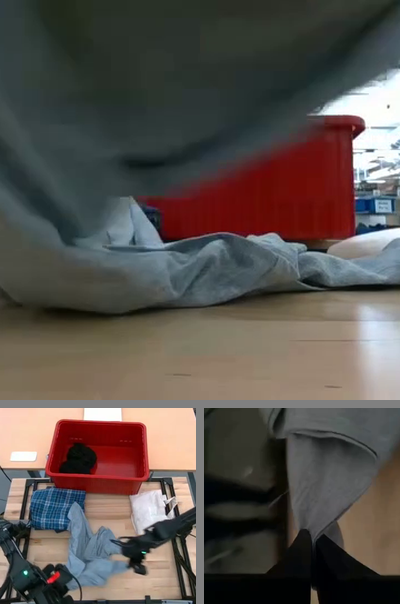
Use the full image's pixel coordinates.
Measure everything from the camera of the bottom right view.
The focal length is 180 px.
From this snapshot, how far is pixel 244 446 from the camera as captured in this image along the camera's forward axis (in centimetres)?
160.2

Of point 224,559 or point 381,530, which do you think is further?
point 224,559

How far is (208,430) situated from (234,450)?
57.9cm

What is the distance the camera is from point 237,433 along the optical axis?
165.2 cm

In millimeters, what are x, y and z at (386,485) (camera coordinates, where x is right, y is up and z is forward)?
(120, 29, 258)

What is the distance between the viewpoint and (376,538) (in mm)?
261

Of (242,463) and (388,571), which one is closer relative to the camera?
(388,571)

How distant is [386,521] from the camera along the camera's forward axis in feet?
0.839

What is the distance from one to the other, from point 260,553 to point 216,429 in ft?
4.615

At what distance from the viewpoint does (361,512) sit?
273 millimetres

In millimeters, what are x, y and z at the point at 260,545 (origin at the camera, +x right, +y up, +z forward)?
(-354, -334, 1477)

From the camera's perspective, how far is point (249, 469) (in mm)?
1544

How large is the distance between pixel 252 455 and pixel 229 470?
13.51 inches

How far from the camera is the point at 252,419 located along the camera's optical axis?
155.0 cm

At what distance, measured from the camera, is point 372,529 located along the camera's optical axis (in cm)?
26.4

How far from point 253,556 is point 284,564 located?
5.129 feet

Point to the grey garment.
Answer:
(309, 513)

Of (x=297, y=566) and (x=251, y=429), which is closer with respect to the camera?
(x=297, y=566)
